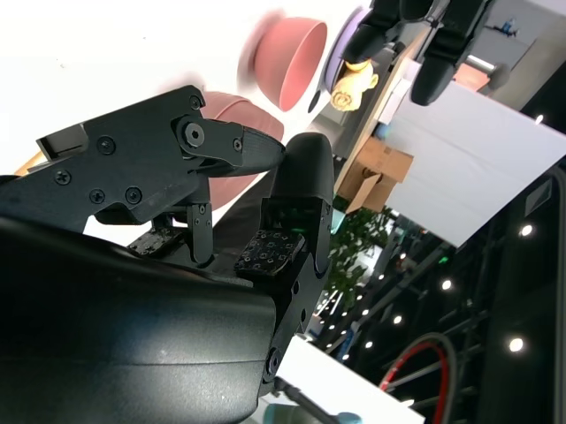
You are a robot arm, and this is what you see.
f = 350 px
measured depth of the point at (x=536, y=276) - 3.171 m
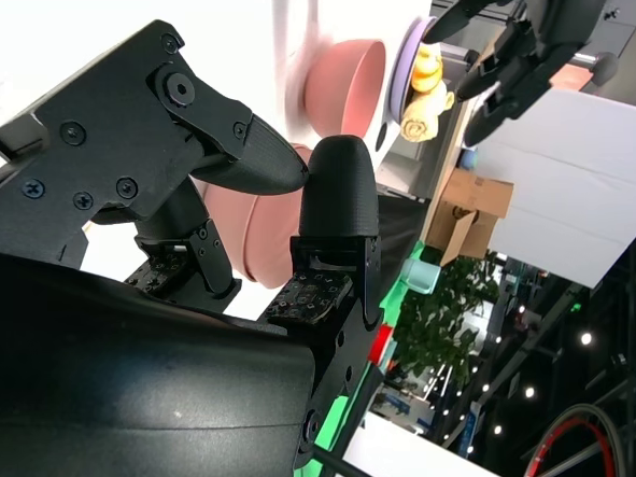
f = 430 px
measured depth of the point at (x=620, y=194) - 1.986 m
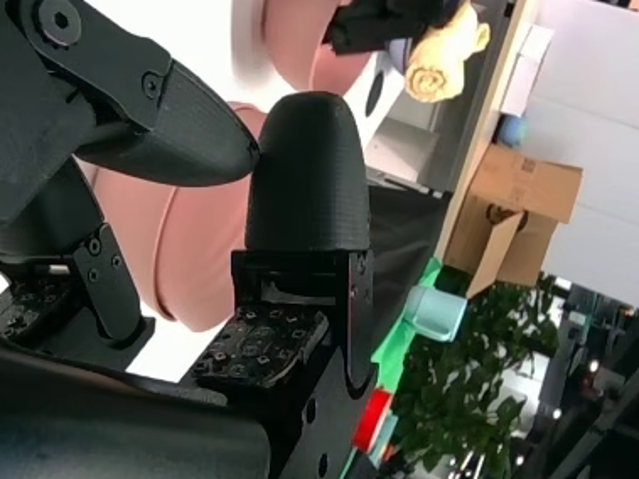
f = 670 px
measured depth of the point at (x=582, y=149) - 2.156 m
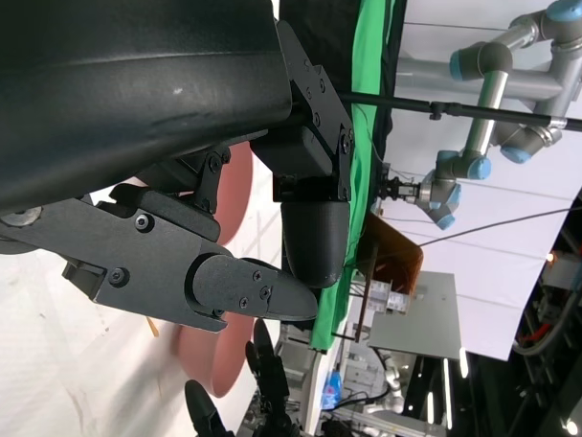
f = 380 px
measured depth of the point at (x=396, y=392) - 2.577 m
